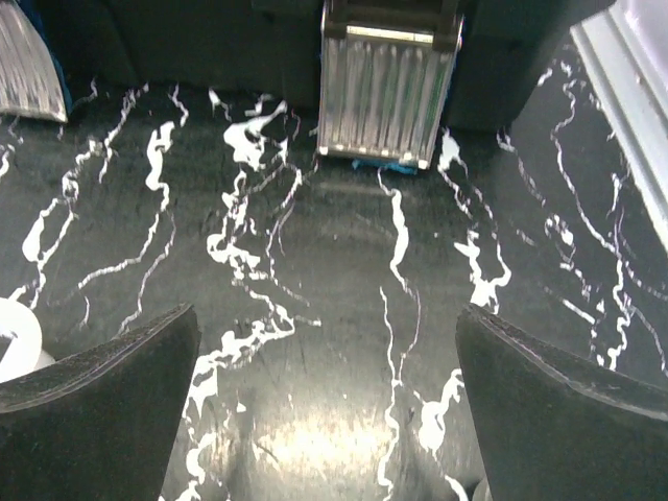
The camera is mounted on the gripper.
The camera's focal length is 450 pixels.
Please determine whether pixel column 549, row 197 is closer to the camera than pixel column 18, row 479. no
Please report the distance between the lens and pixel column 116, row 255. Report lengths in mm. Depth: 238 millimeters.
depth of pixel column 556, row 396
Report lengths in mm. Depth: 82 millimeters.
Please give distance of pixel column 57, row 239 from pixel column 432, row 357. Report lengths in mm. Around 206 millimeters, point to point.
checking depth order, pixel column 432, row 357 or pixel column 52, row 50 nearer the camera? Pixel column 432, row 357 is nearer the lens.
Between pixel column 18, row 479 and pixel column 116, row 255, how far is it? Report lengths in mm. approx 191 millimeters
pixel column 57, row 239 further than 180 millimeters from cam yes
